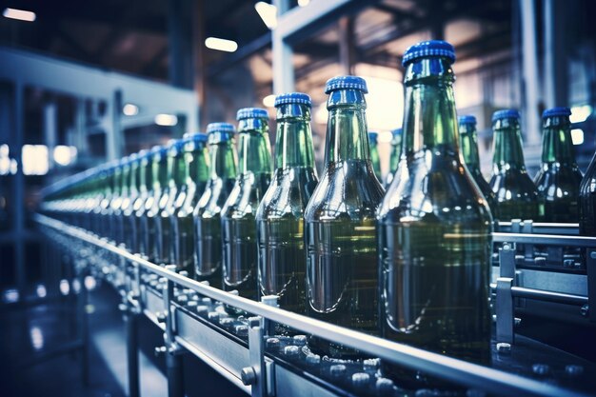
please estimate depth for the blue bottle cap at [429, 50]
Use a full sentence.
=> The camera is separated from the blue bottle cap at [429, 50] by 38.7 centimeters.
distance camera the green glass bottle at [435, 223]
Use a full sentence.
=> The green glass bottle at [435, 223] sits 38.6 centimeters from the camera.
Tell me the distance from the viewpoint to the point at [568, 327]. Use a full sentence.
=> The distance from the camera to the point at [568, 327] is 48.2 centimeters.
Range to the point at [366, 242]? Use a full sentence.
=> The point at [366, 242] lies at roughly 47.1 centimeters from the camera.
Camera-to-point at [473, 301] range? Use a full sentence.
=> In camera coordinates, the point at [473, 301] has a depth of 38.7 centimeters.
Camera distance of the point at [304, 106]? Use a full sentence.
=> The range from the camera to the point at [304, 106] is 53.4 centimeters.
